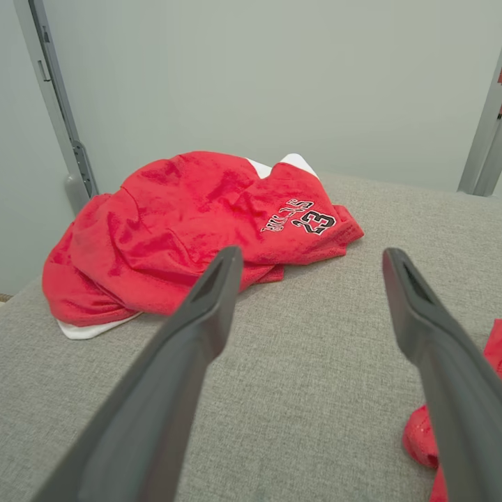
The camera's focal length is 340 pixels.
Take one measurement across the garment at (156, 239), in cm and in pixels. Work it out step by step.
Actual span ≈ 24.3 cm
Opposite edges: (42, 274), (323, 188)
Span in the image = sqrt((323 - 42)^2 + (274 - 188)^2) = 294 px
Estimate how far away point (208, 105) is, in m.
0.752
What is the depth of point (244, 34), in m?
0.659
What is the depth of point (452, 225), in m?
0.351
